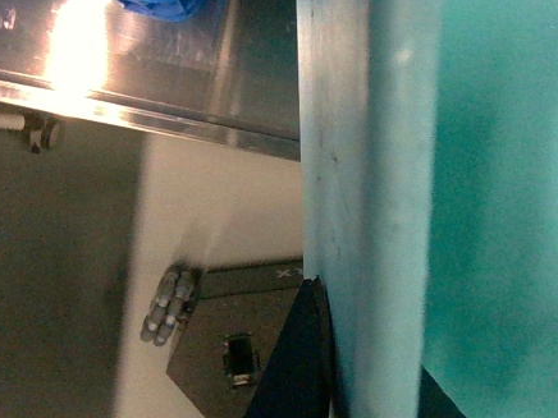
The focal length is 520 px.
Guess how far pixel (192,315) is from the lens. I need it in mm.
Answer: 852 millimeters
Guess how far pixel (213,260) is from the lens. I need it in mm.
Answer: 992 millimeters
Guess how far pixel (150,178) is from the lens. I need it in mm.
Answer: 1144 millimeters
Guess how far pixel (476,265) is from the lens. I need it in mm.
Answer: 146 millimeters
